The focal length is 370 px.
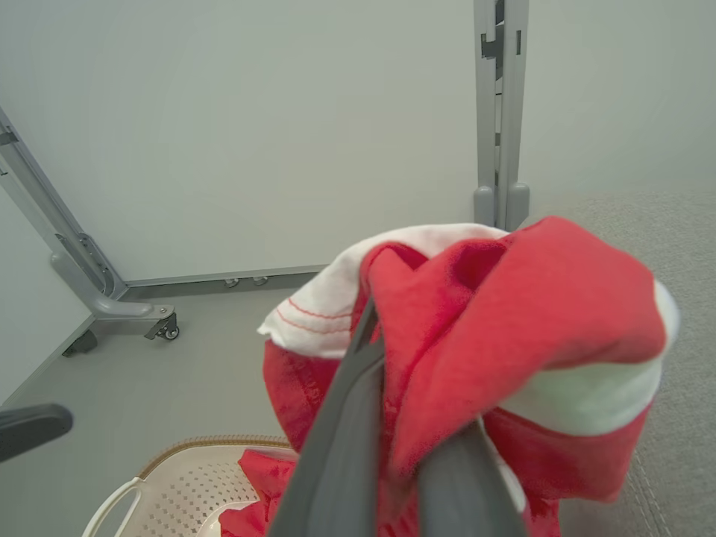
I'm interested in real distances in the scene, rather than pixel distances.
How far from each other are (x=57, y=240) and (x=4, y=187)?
143 mm

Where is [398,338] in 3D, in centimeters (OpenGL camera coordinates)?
(0.8, -1.4, -7.4)

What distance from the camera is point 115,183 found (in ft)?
2.77

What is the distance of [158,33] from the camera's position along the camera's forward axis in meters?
0.65

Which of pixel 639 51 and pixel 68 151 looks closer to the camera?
pixel 639 51

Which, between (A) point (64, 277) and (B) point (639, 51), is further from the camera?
(A) point (64, 277)

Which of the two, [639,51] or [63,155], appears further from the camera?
[63,155]

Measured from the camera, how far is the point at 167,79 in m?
0.69

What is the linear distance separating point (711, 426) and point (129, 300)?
1.23 m

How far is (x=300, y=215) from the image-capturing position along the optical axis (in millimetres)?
826

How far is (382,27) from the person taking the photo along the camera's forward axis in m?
0.59

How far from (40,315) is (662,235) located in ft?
3.56

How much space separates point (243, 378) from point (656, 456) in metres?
0.71

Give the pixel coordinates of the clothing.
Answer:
(503, 320)

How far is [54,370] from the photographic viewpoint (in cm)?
92.4

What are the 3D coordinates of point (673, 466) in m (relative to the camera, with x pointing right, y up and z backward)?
(0.177, -0.112, -0.188)

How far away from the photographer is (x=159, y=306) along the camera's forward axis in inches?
35.69

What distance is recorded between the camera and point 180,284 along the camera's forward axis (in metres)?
1.11
